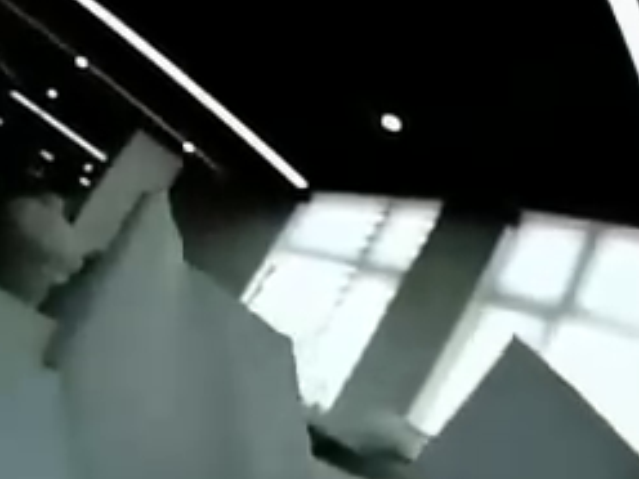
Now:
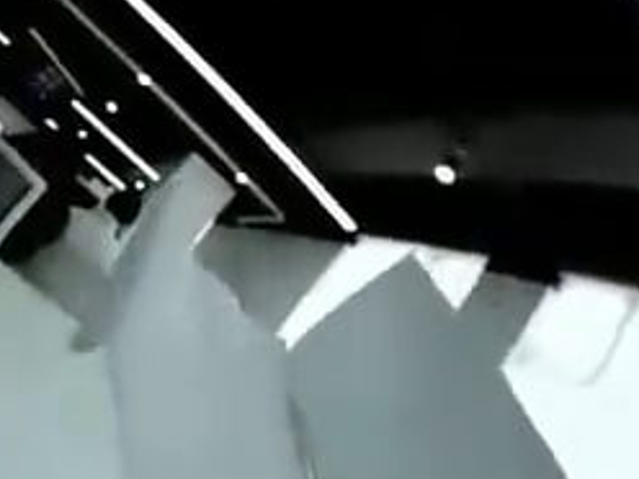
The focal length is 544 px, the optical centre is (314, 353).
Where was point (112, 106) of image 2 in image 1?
[52, 93]
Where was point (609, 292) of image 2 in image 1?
[567, 229]
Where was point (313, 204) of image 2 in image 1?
[263, 166]
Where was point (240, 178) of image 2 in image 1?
[187, 148]
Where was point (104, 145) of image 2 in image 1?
[47, 131]
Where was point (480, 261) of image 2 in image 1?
[435, 207]
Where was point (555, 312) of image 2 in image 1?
[516, 251]
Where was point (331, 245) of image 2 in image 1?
[284, 204]
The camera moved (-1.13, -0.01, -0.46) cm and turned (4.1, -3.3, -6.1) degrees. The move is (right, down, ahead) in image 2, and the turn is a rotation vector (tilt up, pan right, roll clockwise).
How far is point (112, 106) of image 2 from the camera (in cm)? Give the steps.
Match in image 1: (52, 93)
Lens distortion: too large to triangulate
Depth ~ 585.6 cm
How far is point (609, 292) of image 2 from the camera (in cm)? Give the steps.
Match in image 1: (567, 229)
Lens distortion: too large to triangulate
Depth ~ 303.3 cm
